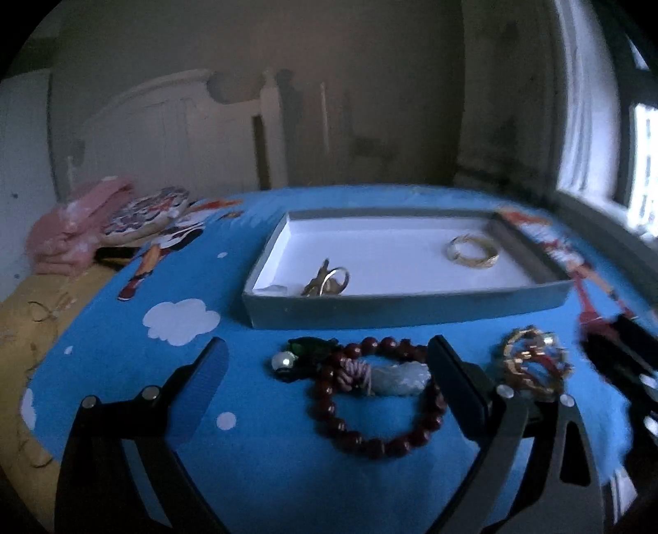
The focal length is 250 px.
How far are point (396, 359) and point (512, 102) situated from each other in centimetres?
81.6

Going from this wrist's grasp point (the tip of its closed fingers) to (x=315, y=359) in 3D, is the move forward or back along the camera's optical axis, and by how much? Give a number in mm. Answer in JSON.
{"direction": "forward", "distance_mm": 21}

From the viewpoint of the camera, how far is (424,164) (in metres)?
0.919

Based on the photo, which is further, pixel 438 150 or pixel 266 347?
pixel 438 150

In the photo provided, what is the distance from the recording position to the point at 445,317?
0.573ft

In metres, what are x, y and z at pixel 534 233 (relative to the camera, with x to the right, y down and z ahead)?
(0.342, -0.061, 0.315)

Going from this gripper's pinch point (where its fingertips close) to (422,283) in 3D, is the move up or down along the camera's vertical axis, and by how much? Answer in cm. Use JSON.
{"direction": "up", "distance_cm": 2.3}

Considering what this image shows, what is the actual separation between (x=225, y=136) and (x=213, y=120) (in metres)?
0.094

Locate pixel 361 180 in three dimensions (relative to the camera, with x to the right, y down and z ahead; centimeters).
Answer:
(13.3, -36.3, 97.4)

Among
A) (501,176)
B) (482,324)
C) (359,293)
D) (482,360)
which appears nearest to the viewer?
(482,360)

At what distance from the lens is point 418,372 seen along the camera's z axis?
0.134 meters

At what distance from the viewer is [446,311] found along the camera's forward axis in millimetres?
171

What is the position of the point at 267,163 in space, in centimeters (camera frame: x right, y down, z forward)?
(-24.3, -42.8, 93.3)

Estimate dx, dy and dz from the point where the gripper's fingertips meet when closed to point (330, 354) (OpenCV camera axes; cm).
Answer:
(0.2, 1.8, 2.2)

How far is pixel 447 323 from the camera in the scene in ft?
0.585

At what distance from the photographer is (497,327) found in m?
0.167

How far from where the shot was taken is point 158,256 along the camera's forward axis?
0.311m

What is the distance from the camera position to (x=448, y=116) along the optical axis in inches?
31.41

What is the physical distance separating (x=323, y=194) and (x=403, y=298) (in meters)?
0.369

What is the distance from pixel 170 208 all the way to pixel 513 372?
2.857 ft

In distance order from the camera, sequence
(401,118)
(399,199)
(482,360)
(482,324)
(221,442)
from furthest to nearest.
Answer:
(401,118) → (399,199) → (482,324) → (482,360) → (221,442)

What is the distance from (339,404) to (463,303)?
0.113m

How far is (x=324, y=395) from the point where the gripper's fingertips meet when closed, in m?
0.037

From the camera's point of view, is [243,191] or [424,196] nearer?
[424,196]

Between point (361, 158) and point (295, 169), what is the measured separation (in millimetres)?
268

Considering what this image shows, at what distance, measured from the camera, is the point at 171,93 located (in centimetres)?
75.0
